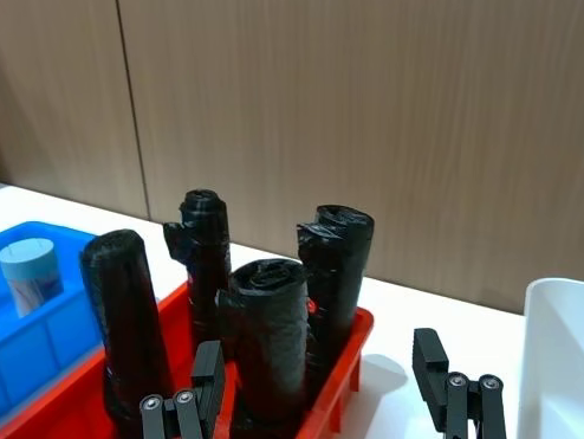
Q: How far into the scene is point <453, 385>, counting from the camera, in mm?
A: 136
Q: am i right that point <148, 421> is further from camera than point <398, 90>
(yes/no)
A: No
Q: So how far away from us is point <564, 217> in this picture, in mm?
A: 437
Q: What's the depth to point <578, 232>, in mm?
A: 436
